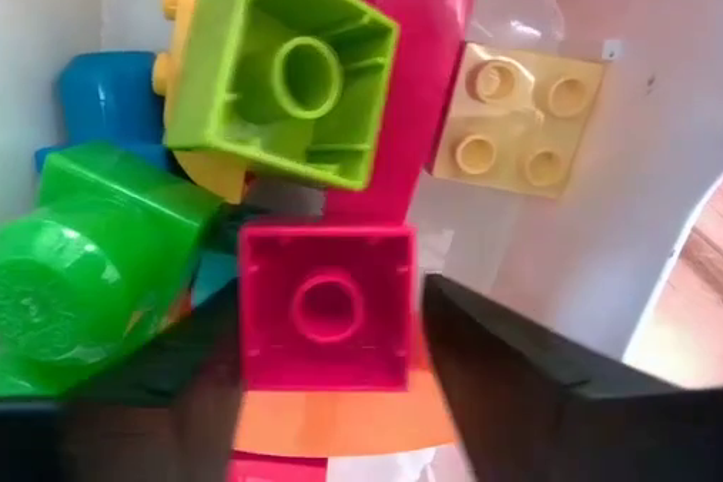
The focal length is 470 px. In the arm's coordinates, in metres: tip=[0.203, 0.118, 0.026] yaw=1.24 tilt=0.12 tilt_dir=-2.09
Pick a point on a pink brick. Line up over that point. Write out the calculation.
Pink brick: pixel (327, 308)
Where the gripper would land: (349, 302)
Error right in the picture ≈ -0.004 m
Error up in the picture ≈ 0.007 m
Picture right, in the arm's axes = (cos(yaw), sin(yaw)) = (cos(1.24), sin(1.24)) = (0.325, 0.946)
Picture up, in the arm's axes = (-sin(yaw), cos(yaw)) = (-0.946, 0.325)
Move = error right * picture right + error up * picture up = -0.004 * (0.325, 0.946) + 0.007 * (-0.946, 0.325) = (-0.008, -0.002) m
Target = tip + move = (0.203, 0.118) + (-0.008, -0.002) = (0.195, 0.116) m
Distance to move = sqrt((-0.008)^2 + (-0.002)^2) = 0.008 m
Lined up already (within 0.02 m)? 0.008 < 0.02, so yes
